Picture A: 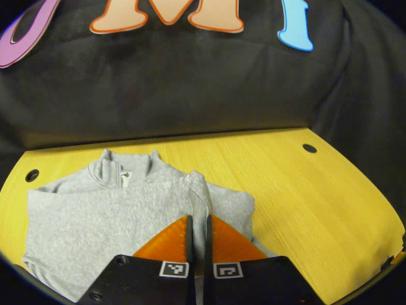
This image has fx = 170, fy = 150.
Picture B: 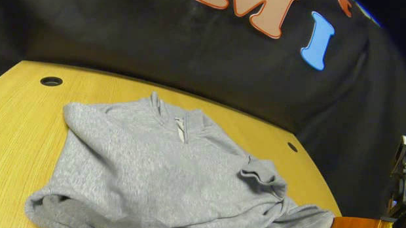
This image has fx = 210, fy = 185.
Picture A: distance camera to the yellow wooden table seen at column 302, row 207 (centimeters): 26.5
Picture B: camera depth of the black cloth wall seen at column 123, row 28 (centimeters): 43.3
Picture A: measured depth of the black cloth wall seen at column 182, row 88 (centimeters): 36.6
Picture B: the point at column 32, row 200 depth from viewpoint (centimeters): 14.3
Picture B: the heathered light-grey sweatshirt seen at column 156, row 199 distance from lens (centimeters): 22.5
